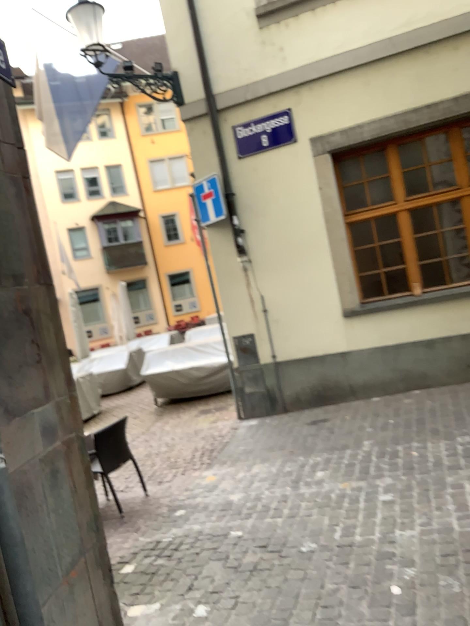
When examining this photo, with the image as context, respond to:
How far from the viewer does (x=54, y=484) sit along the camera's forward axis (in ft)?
7.41

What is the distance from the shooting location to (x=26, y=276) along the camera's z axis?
2.35 meters

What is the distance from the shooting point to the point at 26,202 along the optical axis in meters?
2.43

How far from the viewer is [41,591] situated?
6.65 feet

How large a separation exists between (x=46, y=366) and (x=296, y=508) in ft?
7.46

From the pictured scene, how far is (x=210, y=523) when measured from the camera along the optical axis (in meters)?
3.93

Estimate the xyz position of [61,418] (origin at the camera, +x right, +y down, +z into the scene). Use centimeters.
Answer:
(-79, 49, 239)

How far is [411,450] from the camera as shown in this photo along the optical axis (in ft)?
14.6

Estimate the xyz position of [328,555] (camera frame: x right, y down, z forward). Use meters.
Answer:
(0.53, 1.41, 3.05)

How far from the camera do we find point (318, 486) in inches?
163

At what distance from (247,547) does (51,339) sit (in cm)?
191

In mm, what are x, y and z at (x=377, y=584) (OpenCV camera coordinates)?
(710, 1377, 2658)

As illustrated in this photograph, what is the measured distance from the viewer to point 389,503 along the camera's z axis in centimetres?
354

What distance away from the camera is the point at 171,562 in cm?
345
